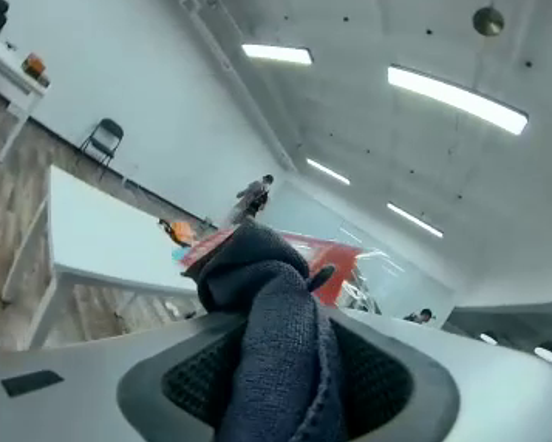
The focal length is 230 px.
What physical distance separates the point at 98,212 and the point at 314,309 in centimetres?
108.3

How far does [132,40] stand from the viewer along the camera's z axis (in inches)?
106.63

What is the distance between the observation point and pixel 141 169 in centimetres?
405.6

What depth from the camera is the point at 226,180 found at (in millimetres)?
5586

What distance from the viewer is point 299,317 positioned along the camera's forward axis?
90mm

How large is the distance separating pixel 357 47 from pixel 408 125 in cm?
151.4

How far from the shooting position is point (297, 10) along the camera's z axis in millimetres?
2520

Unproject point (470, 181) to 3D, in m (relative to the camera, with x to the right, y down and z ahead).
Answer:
(3.308, -0.604, 3.199)

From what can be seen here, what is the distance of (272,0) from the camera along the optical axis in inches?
102.11

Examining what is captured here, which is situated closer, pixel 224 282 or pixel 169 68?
pixel 224 282

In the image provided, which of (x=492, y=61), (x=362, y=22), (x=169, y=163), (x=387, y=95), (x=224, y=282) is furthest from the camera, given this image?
(x=169, y=163)

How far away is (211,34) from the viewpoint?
3049mm

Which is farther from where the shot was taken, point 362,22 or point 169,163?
point 169,163

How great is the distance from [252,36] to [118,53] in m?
2.439

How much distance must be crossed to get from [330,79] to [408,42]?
5.662 feet

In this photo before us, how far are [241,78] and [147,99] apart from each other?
1.738m

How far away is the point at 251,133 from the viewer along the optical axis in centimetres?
531.5

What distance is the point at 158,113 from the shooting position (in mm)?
3693

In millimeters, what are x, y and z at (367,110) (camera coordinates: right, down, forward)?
(1600, -1934, 3650)

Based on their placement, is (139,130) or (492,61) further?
(139,130)

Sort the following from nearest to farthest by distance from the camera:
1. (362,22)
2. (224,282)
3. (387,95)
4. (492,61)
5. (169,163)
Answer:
(224,282), (492,61), (362,22), (387,95), (169,163)

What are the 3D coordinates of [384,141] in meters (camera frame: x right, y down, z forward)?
(2.101, -1.527, 4.093)

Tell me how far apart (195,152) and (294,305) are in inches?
199.29
